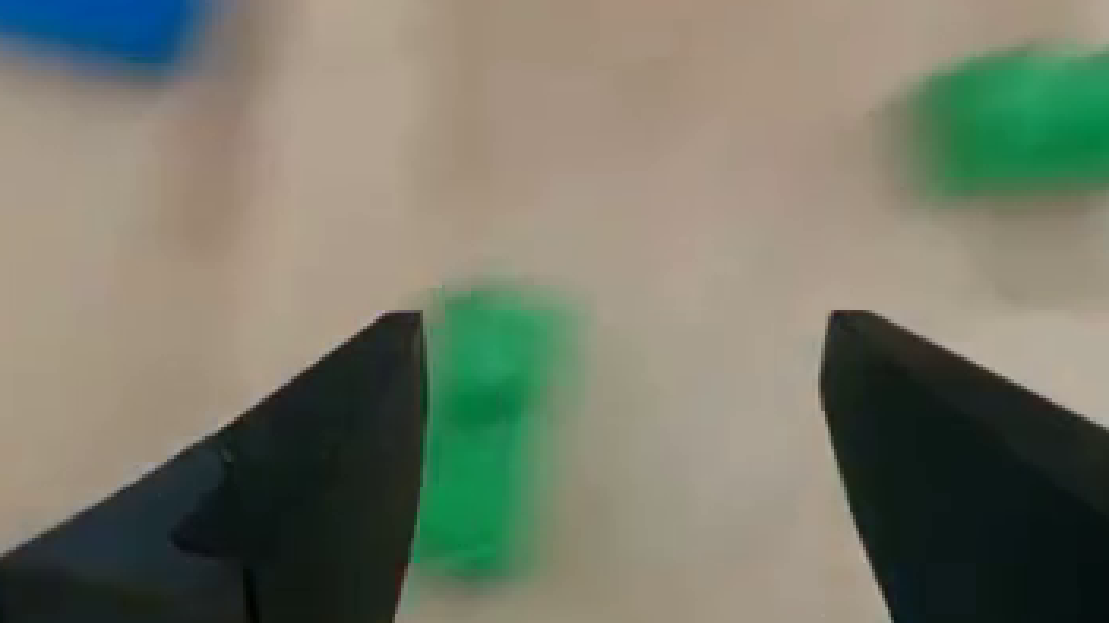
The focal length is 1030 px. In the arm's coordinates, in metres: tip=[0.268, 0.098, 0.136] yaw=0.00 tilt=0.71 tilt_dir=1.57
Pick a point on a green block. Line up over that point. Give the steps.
Green block: pixel (484, 431)
Spot straight below the gripper: (572, 464)
Error right in the image ≈ -0.019 m
Error up in the image ≈ 0.004 m
Image right, in the arm's axes = (cos(yaw), sin(yaw)) = (cos(0.00), sin(0.00)) = (1.000, 0.000)
Image up, in the arm's axes = (-sin(yaw), cos(yaw)) = (0.000, 1.000)
Move = error right × image right + error up × image up = -0.019 × (1.000, 0.000) + 0.004 × (0.000, 1.000) = (-0.019, 0.004) m
New position = tip + move = (0.268, 0.098) + (-0.019, 0.004) = (0.249, 0.102) m
Length of the move = √((-0.019)² + 0.004²) = 0.019 m
Lined up before the move (within 0.02 m)? 0.019 < 0.02, so yes
